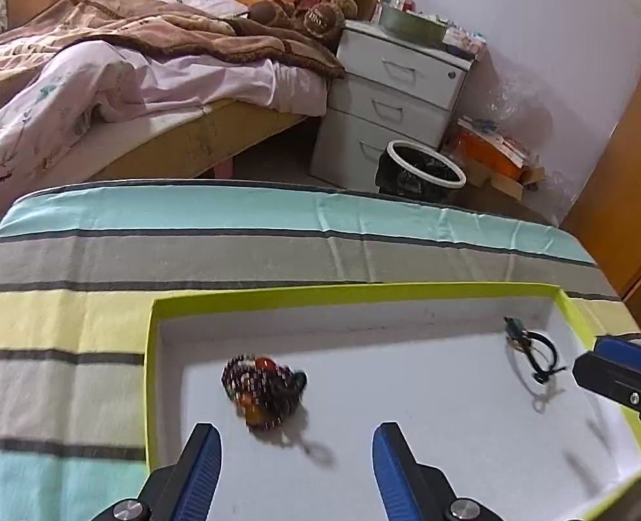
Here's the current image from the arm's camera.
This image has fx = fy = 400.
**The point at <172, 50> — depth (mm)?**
759

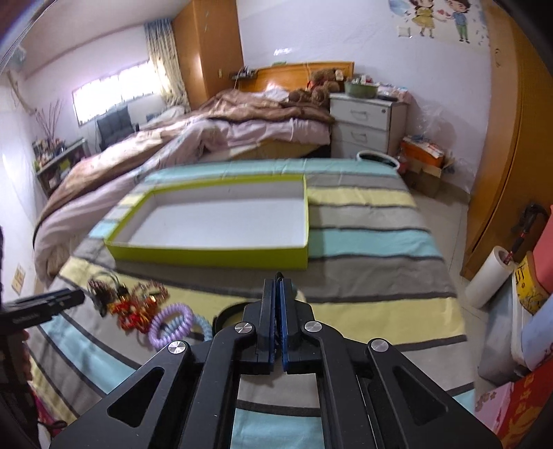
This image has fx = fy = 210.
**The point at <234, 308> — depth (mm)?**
179

